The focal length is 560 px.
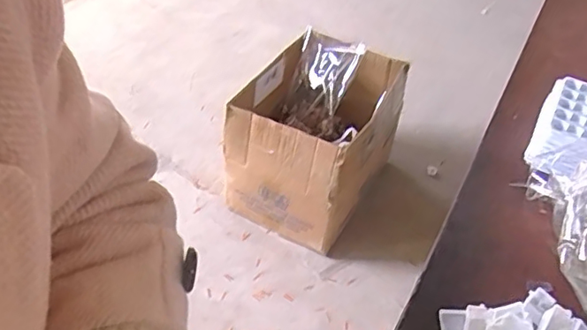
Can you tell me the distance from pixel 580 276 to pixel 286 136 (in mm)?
778

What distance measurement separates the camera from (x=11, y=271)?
219 mm

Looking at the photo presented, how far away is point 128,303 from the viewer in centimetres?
28.6

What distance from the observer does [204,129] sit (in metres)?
1.56

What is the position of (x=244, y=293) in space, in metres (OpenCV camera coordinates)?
(-0.106, 0.277, 1.213)

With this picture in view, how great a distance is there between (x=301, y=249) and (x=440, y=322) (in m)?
0.92

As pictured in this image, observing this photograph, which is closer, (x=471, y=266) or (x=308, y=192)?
(x=471, y=266)

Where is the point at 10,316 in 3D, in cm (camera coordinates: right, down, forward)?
(-11.1, 6.0, 22.1)

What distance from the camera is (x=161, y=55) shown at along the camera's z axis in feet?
6.15

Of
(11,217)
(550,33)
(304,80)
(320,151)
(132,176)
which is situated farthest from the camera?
(304,80)

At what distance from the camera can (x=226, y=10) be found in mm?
1998

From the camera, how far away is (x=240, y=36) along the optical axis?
6.136 feet

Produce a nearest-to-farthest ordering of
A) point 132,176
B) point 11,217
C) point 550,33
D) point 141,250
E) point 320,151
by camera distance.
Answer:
point 11,217 < point 141,250 < point 132,176 < point 550,33 < point 320,151

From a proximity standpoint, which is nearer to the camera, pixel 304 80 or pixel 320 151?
pixel 320 151

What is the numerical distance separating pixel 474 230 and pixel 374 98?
929 mm

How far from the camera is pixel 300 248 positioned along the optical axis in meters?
1.27

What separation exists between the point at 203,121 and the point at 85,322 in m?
1.32

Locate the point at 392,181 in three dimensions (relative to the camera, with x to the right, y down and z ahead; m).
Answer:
(0.265, 0.044, 1.500)

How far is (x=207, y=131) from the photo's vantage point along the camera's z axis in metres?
1.55

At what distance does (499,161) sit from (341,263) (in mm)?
812

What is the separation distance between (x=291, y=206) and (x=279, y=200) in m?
0.03

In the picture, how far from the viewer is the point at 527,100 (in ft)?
1.75

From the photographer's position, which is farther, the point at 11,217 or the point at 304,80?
the point at 304,80
